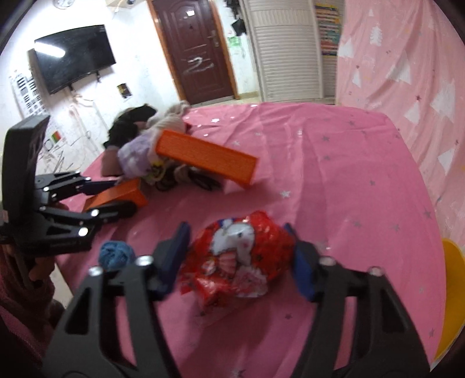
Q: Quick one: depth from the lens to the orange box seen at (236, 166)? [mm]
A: About 148 mm.
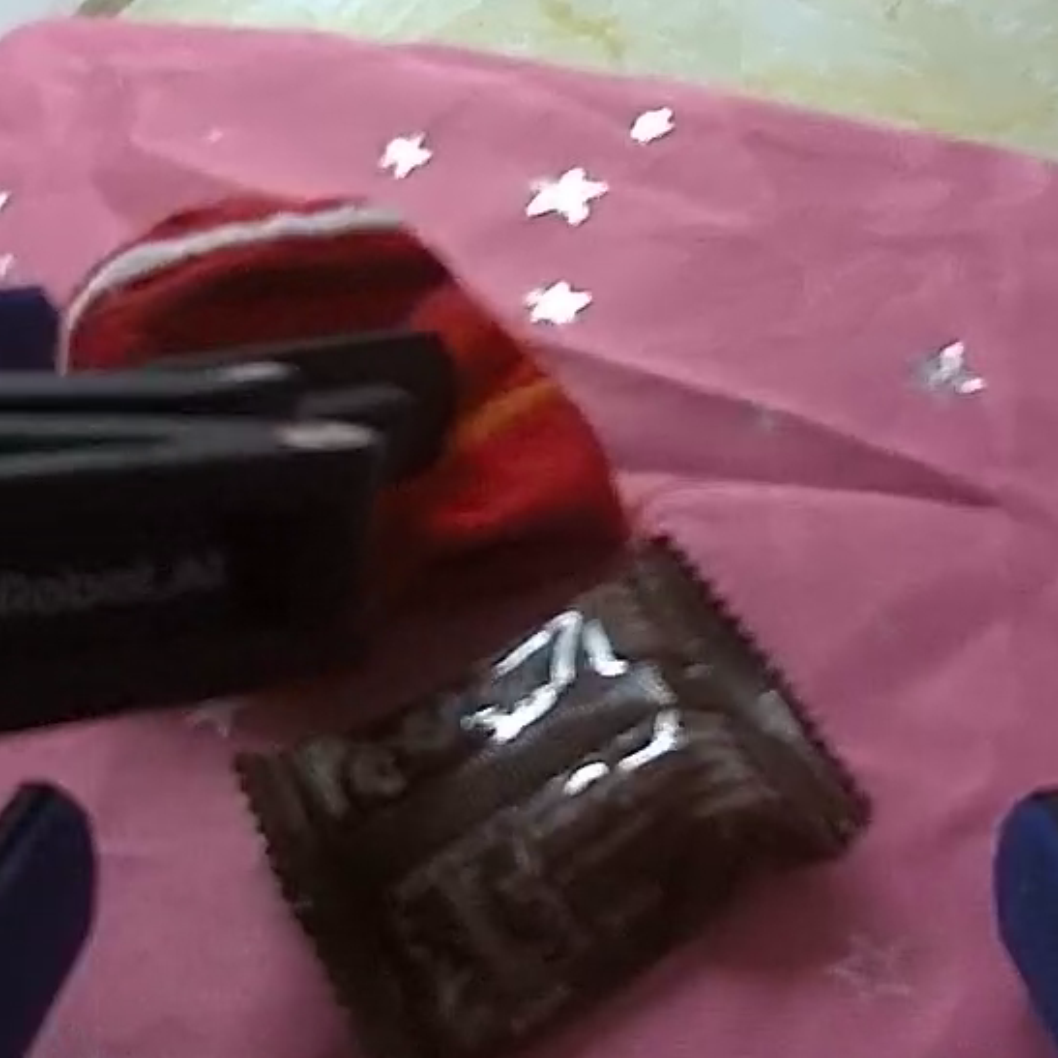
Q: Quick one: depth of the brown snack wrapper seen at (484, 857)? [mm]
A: About 126 mm.
